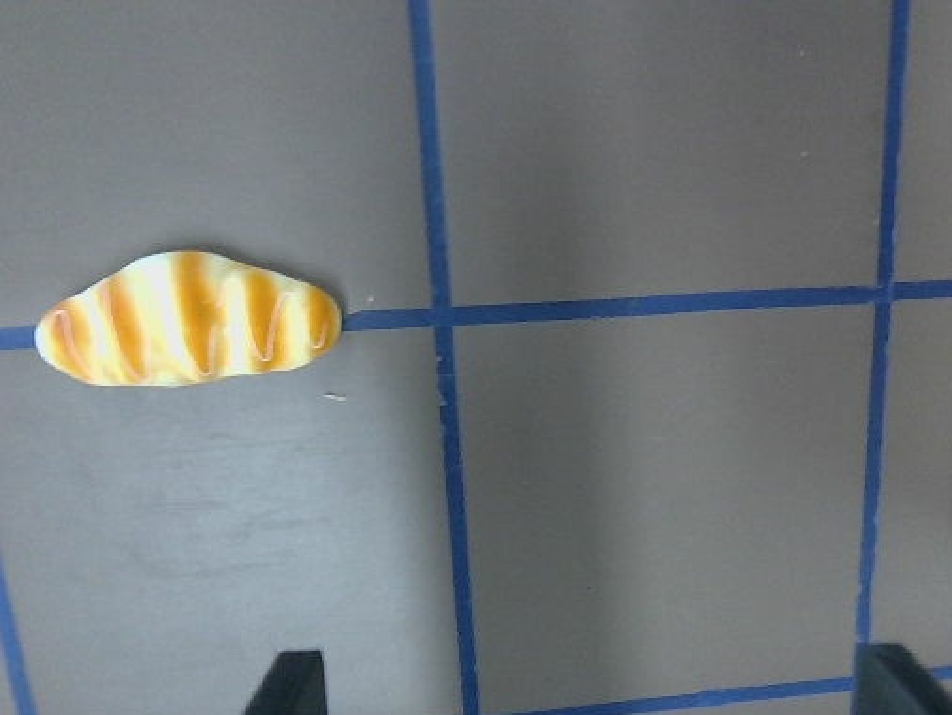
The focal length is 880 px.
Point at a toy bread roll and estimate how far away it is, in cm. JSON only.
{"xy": [183, 318], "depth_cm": 41.9}
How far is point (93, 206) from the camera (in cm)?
41.9
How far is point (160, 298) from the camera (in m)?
0.418
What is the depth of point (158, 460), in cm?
45.7
